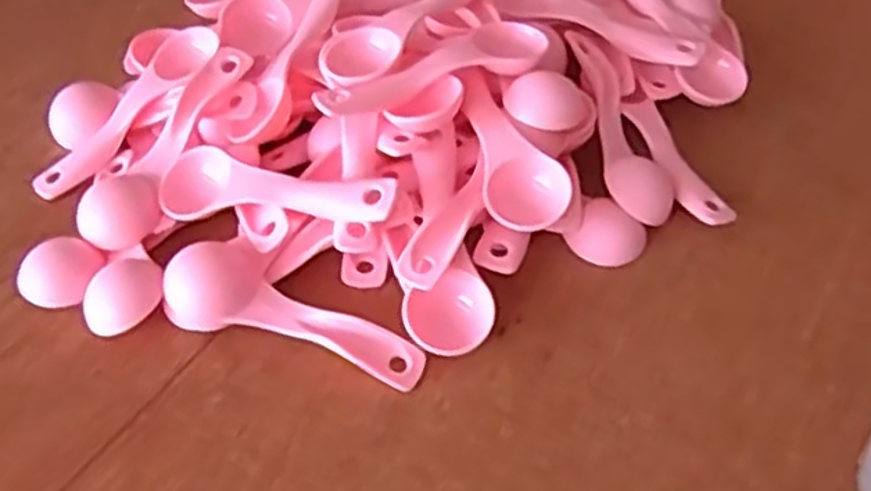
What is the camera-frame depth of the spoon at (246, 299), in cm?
36.6
